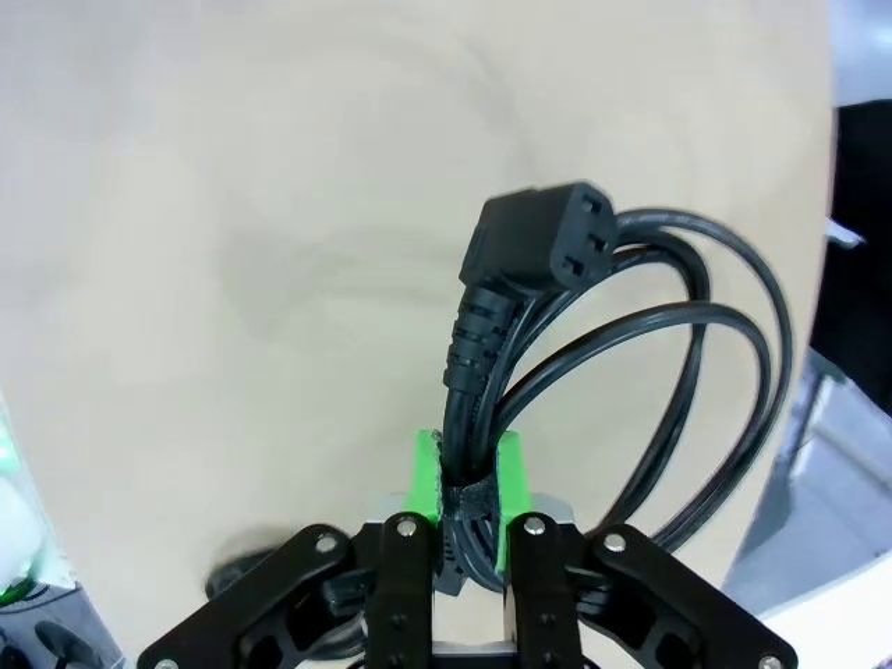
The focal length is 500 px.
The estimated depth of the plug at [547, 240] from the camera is 11cm.
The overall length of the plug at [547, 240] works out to 4cm.
